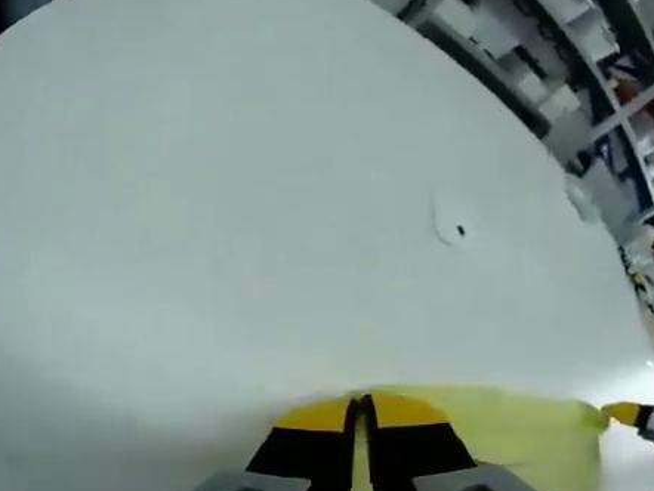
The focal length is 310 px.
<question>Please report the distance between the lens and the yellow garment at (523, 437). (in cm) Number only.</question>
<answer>16.4</answer>
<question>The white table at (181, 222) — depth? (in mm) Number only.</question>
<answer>143</answer>
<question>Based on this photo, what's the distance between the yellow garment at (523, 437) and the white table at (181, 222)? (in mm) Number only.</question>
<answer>261</answer>
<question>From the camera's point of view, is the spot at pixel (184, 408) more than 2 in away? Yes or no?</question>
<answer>yes</answer>
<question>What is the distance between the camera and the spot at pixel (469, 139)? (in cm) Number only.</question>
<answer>38.2</answer>
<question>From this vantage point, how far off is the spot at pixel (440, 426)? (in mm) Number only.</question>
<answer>80</answer>
